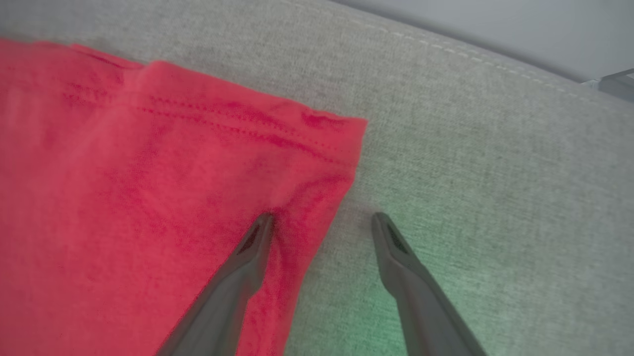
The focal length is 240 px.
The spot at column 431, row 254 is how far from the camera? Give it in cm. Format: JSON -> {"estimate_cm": 11.7}
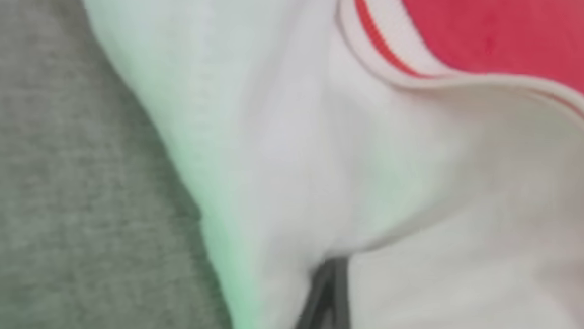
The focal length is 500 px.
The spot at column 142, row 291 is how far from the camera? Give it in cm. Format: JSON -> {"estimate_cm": 8.2}
